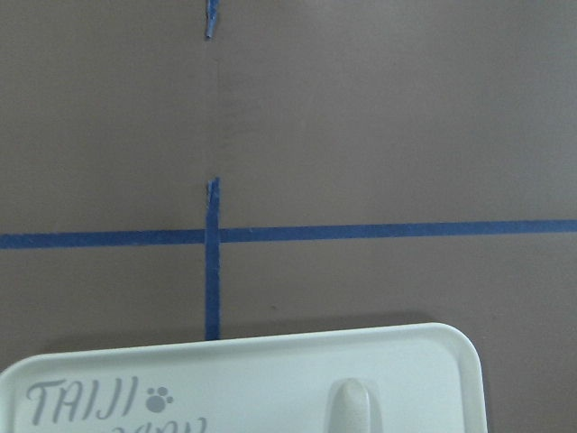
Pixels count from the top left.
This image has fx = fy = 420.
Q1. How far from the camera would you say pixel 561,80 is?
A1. That's 13.7 in.

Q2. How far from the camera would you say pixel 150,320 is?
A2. That's 10.6 in.

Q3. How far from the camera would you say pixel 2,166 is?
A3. That's 10.7 in.

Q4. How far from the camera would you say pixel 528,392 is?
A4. That's 11.9 in.

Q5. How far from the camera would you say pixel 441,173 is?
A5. That's 12.5 in.

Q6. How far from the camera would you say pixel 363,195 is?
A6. That's 12.0 in.

